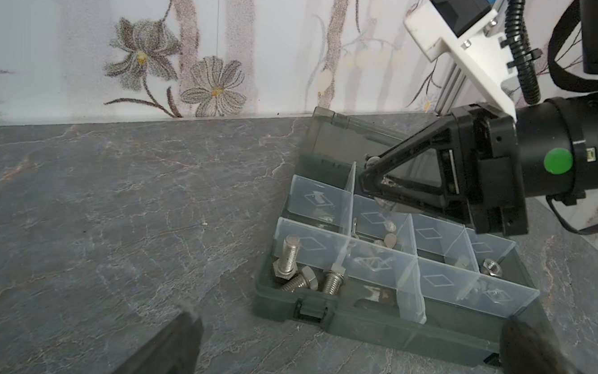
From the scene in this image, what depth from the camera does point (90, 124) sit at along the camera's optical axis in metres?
0.421

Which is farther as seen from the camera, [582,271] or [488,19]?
[582,271]

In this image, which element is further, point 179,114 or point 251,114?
point 251,114

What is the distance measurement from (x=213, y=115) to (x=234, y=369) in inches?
14.61

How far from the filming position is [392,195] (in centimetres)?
21.1

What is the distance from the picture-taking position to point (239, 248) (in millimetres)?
335

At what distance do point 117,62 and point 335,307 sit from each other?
0.405 meters

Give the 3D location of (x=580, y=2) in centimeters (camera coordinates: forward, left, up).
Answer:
(14.0, -16.1, 9.8)

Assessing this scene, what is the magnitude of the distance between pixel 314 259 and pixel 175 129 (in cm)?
27.0

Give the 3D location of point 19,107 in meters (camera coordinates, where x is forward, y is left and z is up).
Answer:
(0.419, 0.335, 0.094)

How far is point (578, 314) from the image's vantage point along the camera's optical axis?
355 millimetres

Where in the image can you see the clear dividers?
[375,257]

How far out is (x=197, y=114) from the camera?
512 mm

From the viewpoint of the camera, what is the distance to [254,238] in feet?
1.137

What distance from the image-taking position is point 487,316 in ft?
1.079

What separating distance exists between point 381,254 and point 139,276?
0.726 feet

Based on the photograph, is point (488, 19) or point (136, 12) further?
point (136, 12)

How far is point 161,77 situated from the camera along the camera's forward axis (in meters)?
0.460
